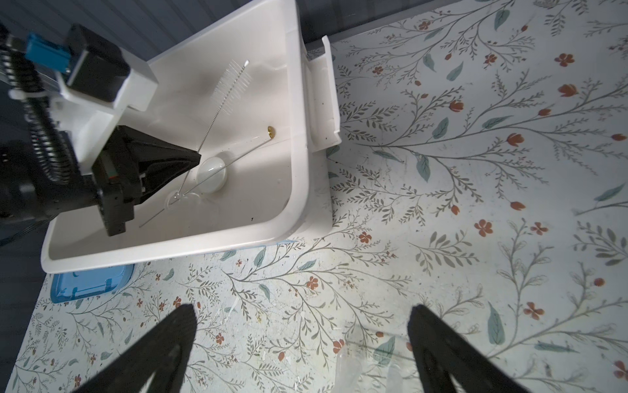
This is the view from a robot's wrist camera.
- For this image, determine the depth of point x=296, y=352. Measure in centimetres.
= 27.8
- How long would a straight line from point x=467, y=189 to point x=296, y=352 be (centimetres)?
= 28.0
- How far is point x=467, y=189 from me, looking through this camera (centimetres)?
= 25.8
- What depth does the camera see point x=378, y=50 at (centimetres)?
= 36.0
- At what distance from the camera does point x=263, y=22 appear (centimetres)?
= 23.4
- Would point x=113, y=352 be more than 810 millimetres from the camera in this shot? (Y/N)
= N.
